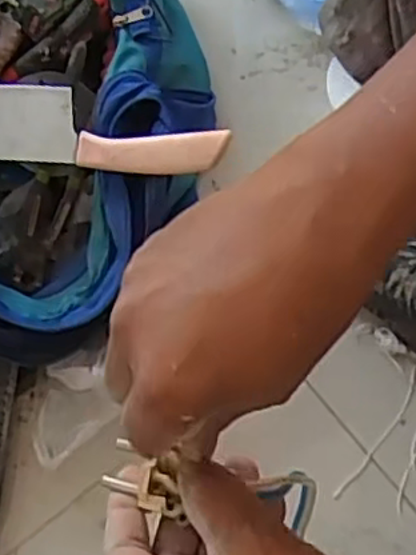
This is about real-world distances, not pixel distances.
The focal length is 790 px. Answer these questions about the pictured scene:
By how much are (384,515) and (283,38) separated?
0.474 meters

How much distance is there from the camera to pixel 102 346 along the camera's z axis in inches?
26.02

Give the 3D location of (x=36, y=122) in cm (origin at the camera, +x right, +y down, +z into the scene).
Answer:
(-13.9, -12.5, 62.5)

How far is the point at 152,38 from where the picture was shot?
687 mm

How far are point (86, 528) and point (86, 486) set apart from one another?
31mm

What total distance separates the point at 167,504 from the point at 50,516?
1.109 ft

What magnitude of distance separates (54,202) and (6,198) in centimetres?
4.4

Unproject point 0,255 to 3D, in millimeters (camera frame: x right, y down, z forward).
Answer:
(-183, -19, 692)

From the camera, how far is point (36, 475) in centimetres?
67.0

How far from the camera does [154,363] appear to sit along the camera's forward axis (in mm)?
271

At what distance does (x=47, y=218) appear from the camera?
0.712 m

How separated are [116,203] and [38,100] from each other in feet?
0.346

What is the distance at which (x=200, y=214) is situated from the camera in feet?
0.966

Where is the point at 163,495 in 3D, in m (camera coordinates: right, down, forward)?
(-0.020, 0.090, 0.351)

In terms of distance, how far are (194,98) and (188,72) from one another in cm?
2.9

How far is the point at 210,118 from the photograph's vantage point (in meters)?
0.752

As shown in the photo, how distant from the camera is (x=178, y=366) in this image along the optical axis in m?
0.267

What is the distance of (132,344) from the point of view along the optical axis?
27.7cm
